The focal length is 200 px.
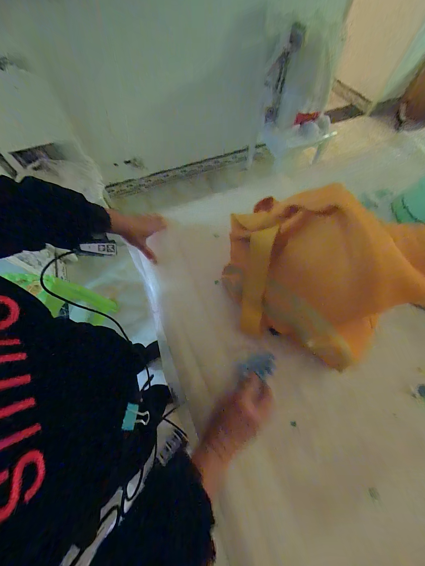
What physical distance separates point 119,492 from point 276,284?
1.231ft

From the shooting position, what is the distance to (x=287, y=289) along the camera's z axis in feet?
1.154

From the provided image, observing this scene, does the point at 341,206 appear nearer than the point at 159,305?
Yes

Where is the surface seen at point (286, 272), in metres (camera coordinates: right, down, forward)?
(0.125, -0.018, 0.334)

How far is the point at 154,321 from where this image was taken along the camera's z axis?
17.74 inches

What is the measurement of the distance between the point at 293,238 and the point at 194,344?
29.0 cm

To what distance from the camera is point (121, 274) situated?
1.369 ft

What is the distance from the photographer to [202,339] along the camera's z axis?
0.433 metres

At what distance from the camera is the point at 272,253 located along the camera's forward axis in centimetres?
31.7

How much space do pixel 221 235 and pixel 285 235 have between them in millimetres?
251

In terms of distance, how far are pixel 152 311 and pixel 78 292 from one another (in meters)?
0.150

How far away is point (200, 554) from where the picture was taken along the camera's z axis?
0.223 m

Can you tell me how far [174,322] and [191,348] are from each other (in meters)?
0.071

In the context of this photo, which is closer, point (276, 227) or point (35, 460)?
point (35, 460)

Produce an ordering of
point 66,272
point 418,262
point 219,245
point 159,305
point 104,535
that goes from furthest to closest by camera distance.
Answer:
point 219,245
point 159,305
point 66,272
point 418,262
point 104,535

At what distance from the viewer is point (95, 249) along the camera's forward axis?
37.7 centimetres

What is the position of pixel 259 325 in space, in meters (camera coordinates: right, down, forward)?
(0.095, 0.086, 0.399)

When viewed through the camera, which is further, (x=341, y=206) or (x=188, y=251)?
(x=188, y=251)

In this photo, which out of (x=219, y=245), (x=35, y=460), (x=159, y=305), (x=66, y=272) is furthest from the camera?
(x=219, y=245)

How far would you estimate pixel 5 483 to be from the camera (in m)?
0.122

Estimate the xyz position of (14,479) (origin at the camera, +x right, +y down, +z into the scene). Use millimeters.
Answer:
(-126, 125, 126)

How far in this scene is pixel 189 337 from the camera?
438mm

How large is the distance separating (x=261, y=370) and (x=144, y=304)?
281 mm
